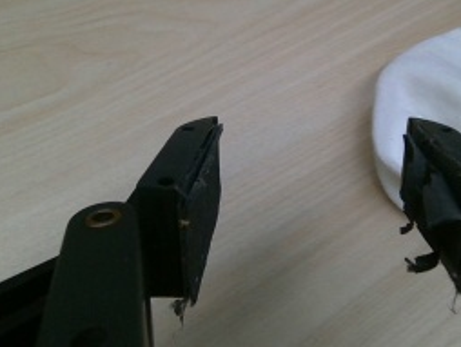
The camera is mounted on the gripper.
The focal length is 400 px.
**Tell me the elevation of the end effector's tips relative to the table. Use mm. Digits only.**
35

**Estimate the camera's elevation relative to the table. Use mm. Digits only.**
134

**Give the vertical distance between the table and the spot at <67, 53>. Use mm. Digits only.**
0

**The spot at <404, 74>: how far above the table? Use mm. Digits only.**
15

